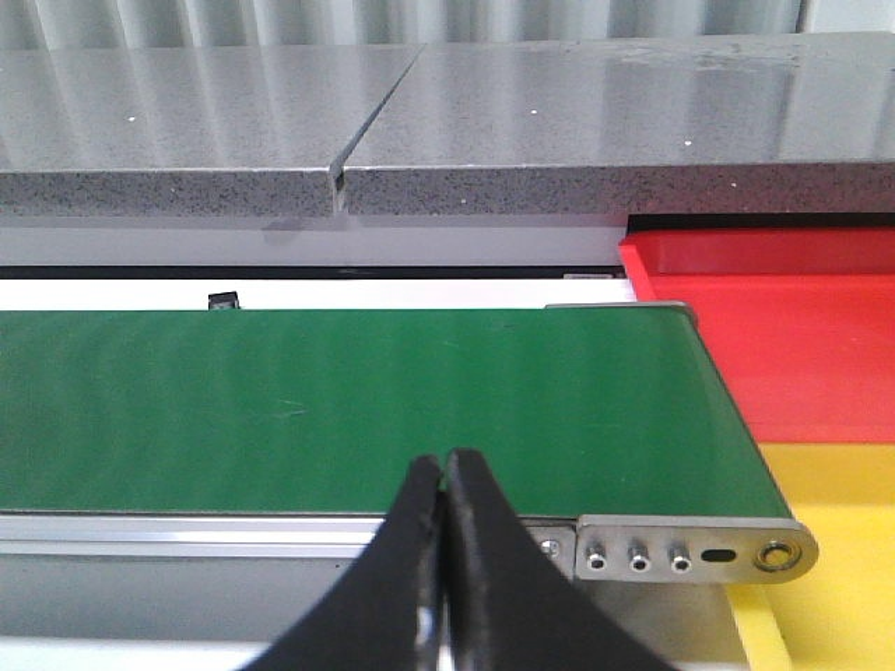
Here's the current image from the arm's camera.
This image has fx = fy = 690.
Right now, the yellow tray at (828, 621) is 9.3 in from the gripper tips.
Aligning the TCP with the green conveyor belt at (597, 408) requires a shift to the right.
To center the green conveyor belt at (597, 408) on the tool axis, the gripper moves 2.4 in right and 2.7 in down.
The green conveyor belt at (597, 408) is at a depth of 11.6 in.
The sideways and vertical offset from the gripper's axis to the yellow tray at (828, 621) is 5.9 in right and 5.5 in down.
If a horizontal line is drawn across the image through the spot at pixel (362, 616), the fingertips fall above it.
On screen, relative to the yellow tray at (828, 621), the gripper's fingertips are higher.
